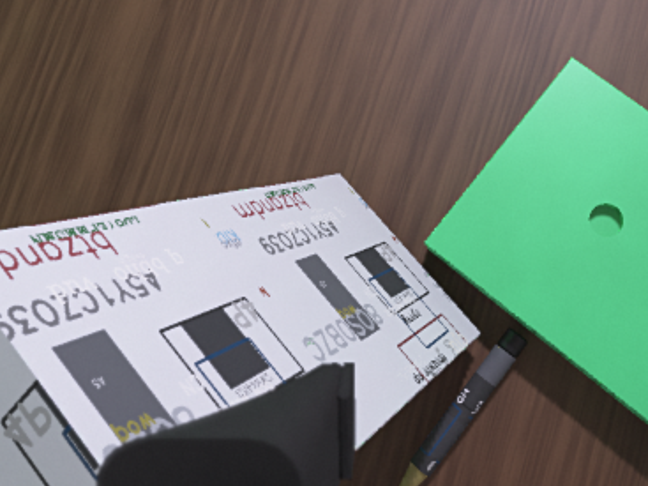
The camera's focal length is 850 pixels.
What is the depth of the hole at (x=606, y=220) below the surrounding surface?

0.7 centimeters

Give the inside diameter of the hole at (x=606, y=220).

1.5 centimeters

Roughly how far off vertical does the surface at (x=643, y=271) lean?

90 deg

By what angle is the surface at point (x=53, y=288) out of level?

69 deg

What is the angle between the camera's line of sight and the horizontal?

78 deg

